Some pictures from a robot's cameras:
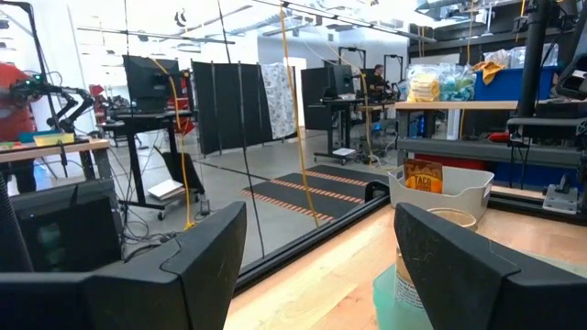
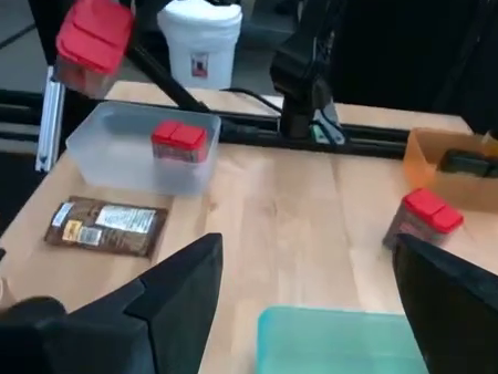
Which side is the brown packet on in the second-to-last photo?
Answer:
right
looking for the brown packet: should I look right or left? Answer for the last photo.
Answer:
left
